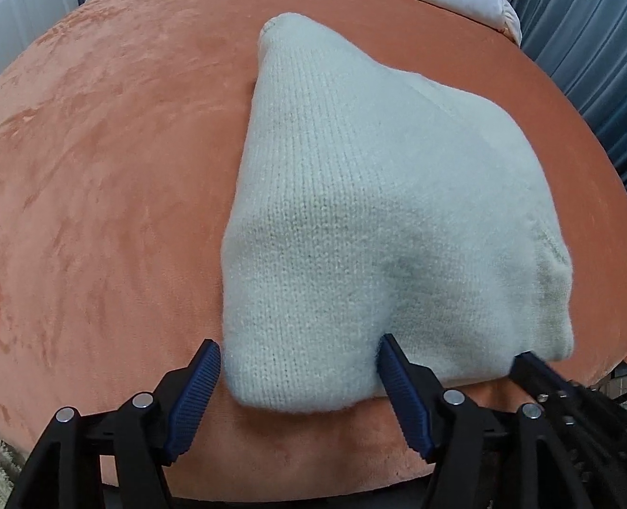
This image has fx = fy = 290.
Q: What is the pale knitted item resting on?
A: It is resting on an orange, velvety-looking cushioned surface.
Q: Which is farther away in this picture, the cream knitted garment seen at (x=367, y=222) or the point seen at (x=84, y=194)?
A: The point seen at (x=84, y=194)
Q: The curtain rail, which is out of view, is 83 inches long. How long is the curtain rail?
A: 83 inches
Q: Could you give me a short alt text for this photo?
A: A robot gripper reaches towards a folded pale knitted item on a round orange velvety surface.
Q: Tell me the distance between the camera and the spot at (x=433, y=397).
A: ~0.075 metres
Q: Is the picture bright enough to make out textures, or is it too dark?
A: It is bright enough, with soft, even light that shows the textures well.
